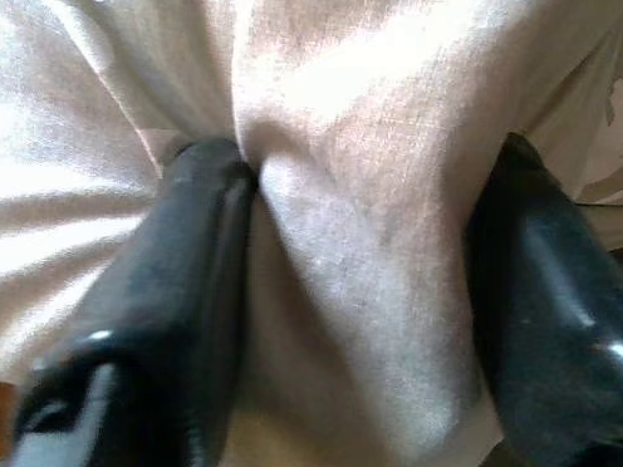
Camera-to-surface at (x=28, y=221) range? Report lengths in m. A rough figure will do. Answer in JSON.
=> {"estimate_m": 0.09}
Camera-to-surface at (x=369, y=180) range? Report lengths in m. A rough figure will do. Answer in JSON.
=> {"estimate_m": 0.06}
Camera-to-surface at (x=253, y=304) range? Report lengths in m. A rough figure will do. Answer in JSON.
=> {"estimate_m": 0.07}
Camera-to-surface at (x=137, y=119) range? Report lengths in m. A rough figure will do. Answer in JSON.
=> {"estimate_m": 0.09}
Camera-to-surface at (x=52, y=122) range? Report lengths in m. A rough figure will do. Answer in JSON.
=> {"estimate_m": 0.09}
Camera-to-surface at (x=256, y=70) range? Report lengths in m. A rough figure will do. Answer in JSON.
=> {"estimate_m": 0.07}
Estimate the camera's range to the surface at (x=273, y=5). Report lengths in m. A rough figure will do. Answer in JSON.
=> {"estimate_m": 0.07}
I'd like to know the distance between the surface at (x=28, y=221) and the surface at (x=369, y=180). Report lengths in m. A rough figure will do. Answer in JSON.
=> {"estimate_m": 0.07}
